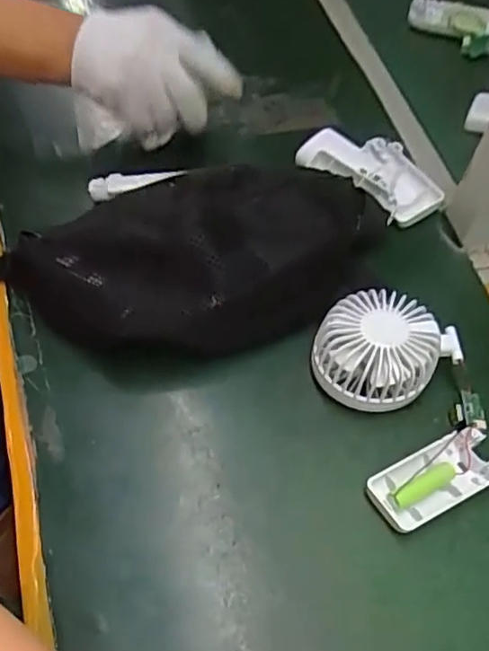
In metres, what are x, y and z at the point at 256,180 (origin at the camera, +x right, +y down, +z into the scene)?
(0.005, -0.094, 0.497)

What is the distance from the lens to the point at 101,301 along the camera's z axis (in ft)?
1.501

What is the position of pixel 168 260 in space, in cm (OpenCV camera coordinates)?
(-5.9, -3.8, 46.5)

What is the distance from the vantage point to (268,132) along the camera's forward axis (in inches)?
26.11

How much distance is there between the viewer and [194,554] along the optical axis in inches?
14.37

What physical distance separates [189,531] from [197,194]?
255 millimetres

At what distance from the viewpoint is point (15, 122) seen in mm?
643

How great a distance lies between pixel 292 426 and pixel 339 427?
0.036m

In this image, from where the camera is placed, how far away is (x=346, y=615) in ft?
1.150

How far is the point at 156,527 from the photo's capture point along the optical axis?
14.82 inches

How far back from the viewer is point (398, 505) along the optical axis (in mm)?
393

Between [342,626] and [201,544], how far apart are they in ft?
0.348

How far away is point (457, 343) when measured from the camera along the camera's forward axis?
1.536ft

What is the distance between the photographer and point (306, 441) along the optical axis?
1.434ft

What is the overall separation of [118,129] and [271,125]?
0.151 metres

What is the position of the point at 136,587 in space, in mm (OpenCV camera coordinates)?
(-70, 172, 346)
